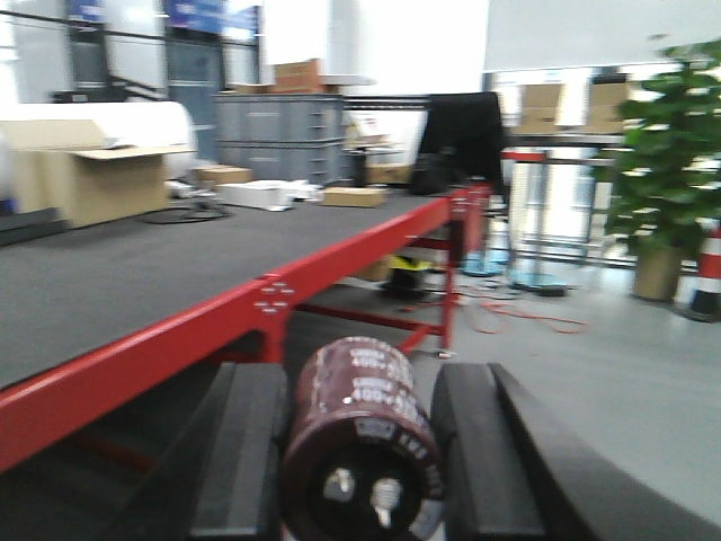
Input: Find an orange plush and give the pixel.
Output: I can't spot any orange plush.
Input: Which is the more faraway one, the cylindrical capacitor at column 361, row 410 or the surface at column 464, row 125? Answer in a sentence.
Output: The surface at column 464, row 125 is the more distant one.
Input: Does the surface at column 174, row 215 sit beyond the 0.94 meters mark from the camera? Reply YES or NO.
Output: YES
